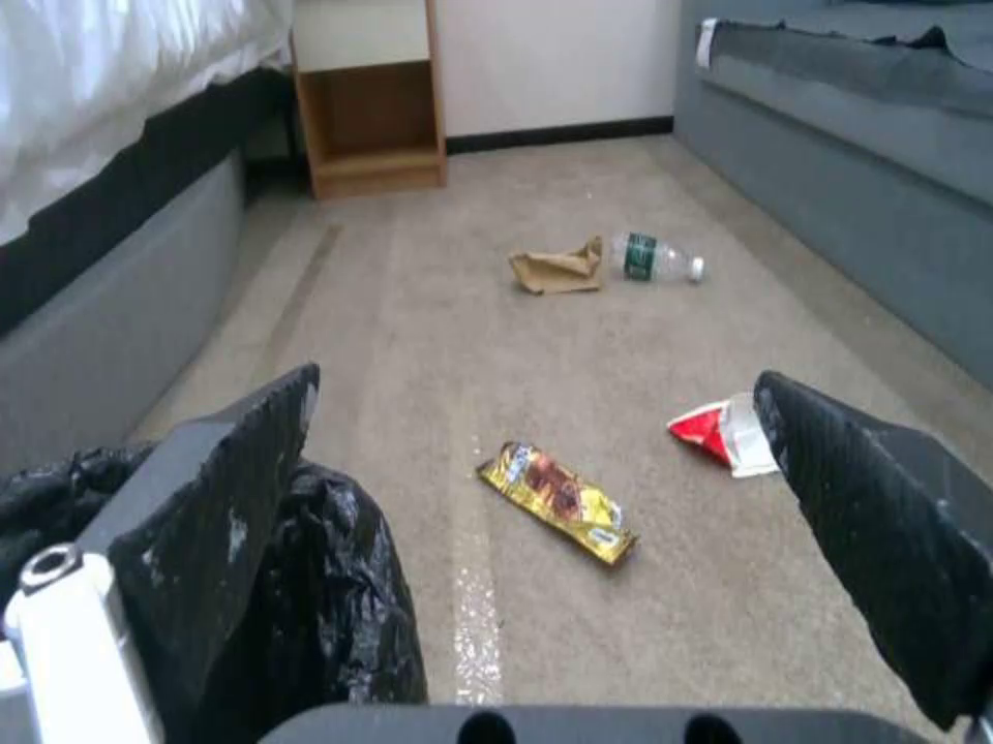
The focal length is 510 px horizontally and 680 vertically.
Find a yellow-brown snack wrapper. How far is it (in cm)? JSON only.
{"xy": [543, 487], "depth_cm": 60.5}
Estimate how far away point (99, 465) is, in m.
0.251
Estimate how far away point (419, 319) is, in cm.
94.2
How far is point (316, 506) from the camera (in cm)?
21.8
